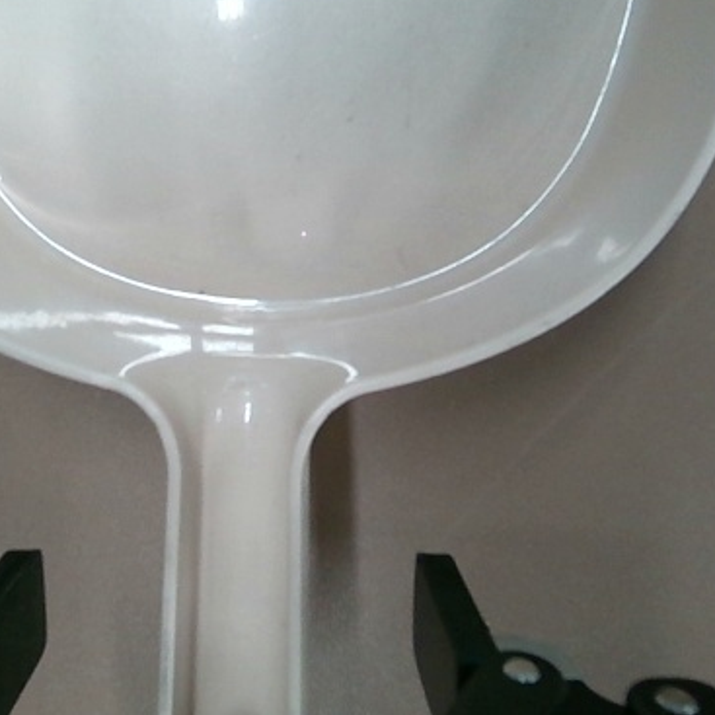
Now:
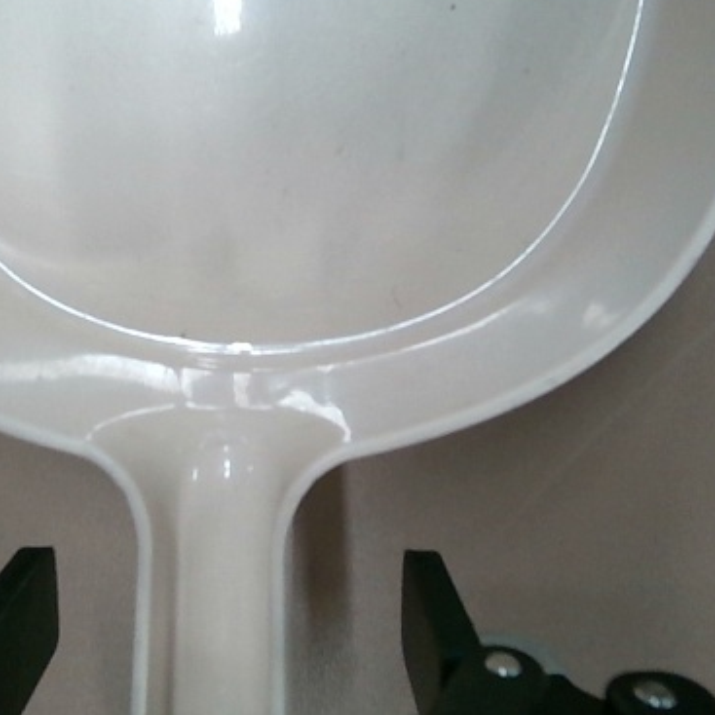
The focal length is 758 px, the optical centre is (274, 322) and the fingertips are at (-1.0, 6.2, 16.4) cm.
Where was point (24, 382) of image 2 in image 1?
[57, 328]
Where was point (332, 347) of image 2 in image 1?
[341, 304]
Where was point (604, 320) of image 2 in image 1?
[604, 259]
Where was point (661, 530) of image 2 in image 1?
[647, 478]
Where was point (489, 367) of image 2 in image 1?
[488, 317]
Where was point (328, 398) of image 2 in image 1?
[338, 345]
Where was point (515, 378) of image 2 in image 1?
[513, 322]
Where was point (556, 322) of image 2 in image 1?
[551, 273]
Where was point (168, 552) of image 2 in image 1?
[195, 481]
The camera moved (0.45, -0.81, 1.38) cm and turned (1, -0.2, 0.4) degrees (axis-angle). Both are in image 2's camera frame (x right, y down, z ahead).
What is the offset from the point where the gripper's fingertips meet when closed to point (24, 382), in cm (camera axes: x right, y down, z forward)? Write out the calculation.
Same point in image 1: (57, 328)
Lens distortion: small
Corrected for the turn = (57, 328) rotated by (-1, 0.2, -0.4) degrees = (60, 343)
Disparity in y = 343 − 382 = -39 px
Pixels from centre = 343 − 322 = 21 px
Depth = (focal length × move down − pixels from centre × move ahead) ÷ disparity = (758 × (-0.81) − 21 × 1.38) ÷ (-39) = (-613.98 − 28.98) ÷ (-39) = -642.96 ÷ (-39) = 16.5 cm
Right of the camera = (x − centre x) × depth ÷ focal length = (24 − 274) × 16.5 ÷ 758 = -5.4 cm
Down from the camera = (y − centre y) × depth ÷ focal length = (382 − 322) × 16.5 ÷ 758 = 1.3 cm
Offset = (right, down, depth) − fingertips = (-5.4, 1.3, 16.5) − (-1.0, 6.2, 16.4) = (-4.4, -4.9, 0.1) cm
Between the fingers? no
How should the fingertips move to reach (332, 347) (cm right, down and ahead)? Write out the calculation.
Same point in image 1: (341, 304)
Lens distortion: small
Corrected for the turn = (341, 304) rotated by (-1, 0.2, -0.4) degrees = (344, 317)
Disparity in y = 317 − 347 = -30 px
Pixels from centre = 317 − 322 = -5 px
Depth = (focal length × move down − pixels from centre × move ahead) ÷ disparity = (758 × (-0.81) − (-5) × 1.38) ÷ (-30) = (-613.98 − (-6.9)) ÷ (-30) = -607.08 ÷ (-30) = 20.2 cm
Right of the camera = (x − centre x) × depth ÷ focal length = (332 − 274) × 20.2 ÷ 758 = 1.5 cm
Down from the camera = (y − centre y) × depth ÷ focal length = (347 − 322) × 20.2 ÷ 758 = 0.7 cm
Offset = (right, down, depth) − fingertips = (1.5, 0.7, 20.2) − (-1.0, 6.2, 16.4) = (2.5, -5.5, 3.8) cm
Between the fingers? no
